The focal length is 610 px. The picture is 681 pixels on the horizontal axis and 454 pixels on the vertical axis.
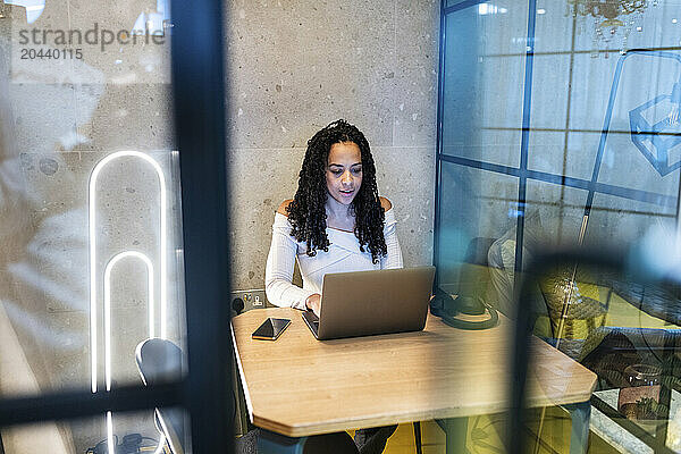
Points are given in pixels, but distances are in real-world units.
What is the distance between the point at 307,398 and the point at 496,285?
1050 millimetres

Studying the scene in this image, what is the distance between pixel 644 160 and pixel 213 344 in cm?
140

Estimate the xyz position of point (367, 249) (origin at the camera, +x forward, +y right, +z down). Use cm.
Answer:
(228, 10, 8)

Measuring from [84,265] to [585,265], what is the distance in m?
0.42

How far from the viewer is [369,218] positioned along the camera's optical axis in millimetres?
2273

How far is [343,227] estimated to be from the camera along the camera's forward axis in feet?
7.45

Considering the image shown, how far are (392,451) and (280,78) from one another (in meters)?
1.62

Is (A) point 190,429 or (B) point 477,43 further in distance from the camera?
(B) point 477,43

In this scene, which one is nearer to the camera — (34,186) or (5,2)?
(34,186)

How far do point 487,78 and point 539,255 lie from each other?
2.15 metres

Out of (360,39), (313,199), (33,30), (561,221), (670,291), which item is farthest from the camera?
(360,39)

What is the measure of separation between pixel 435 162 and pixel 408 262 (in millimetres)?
505

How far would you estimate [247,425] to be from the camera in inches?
81.0

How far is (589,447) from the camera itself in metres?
1.64

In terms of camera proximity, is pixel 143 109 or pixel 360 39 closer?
pixel 143 109

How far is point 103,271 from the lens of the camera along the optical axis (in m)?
0.58

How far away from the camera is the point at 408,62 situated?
280 cm

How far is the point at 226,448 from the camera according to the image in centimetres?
38

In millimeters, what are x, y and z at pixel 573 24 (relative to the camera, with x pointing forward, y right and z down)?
(1869, 710, -617)

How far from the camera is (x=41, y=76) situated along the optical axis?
72cm

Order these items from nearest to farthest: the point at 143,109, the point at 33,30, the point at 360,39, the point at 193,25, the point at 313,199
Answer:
the point at 193,25 → the point at 143,109 → the point at 33,30 → the point at 313,199 → the point at 360,39

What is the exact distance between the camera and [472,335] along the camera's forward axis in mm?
1765

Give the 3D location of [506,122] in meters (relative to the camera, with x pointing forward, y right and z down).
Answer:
(2.29, 0.62, -0.39)
